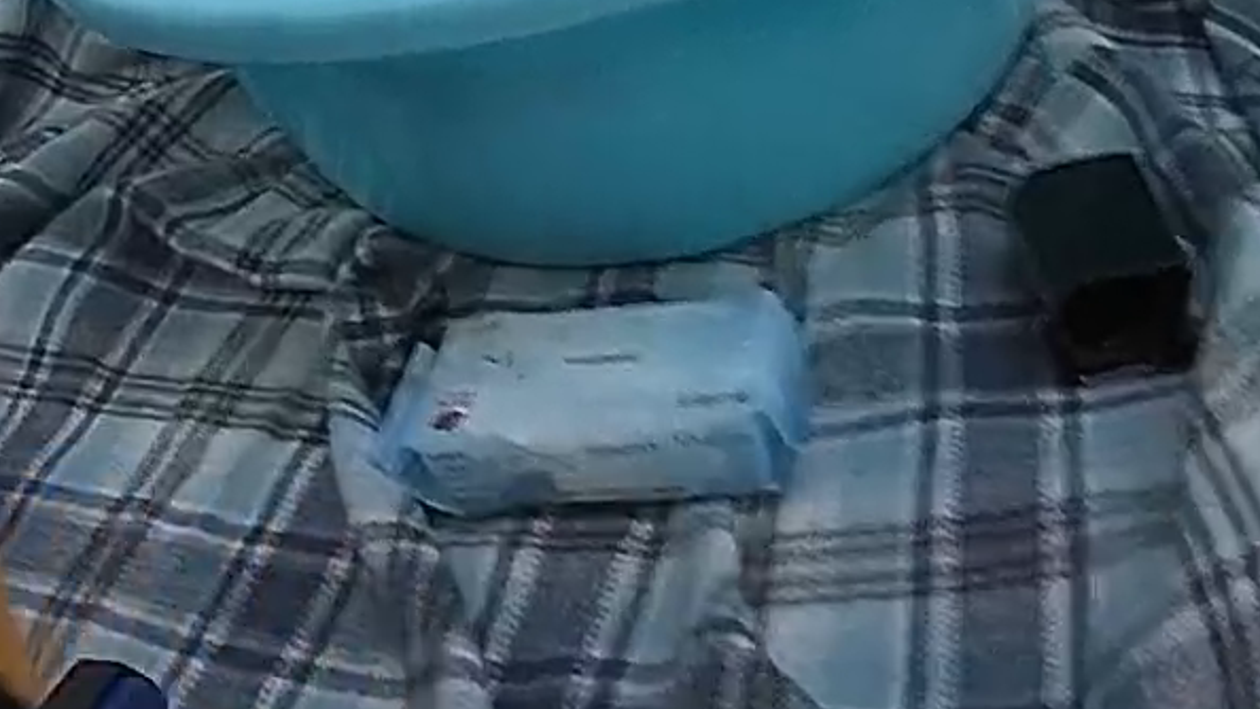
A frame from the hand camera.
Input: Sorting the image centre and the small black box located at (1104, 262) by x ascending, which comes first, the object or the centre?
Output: the centre
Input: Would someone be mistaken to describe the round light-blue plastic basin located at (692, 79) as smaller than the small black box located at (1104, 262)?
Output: yes
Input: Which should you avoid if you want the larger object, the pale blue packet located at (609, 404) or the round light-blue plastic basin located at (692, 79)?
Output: the pale blue packet
